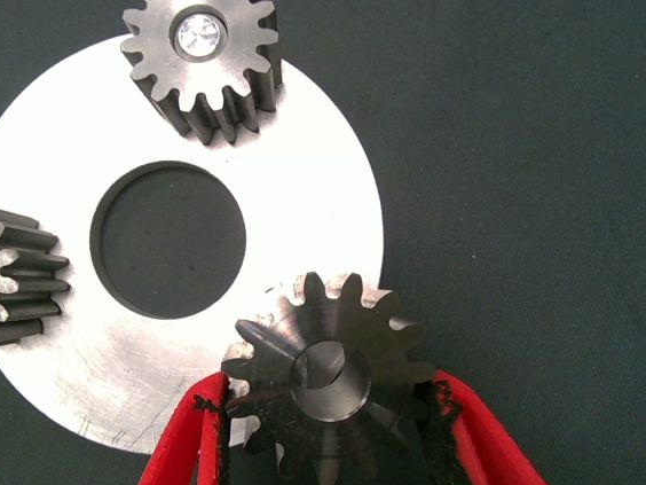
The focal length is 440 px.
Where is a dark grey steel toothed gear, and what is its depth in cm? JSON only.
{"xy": [323, 364], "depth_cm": 9.0}
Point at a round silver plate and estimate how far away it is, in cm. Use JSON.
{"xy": [110, 369], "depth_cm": 14.4}
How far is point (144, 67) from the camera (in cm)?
11.9
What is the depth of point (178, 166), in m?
0.150
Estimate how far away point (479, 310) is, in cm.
15.0
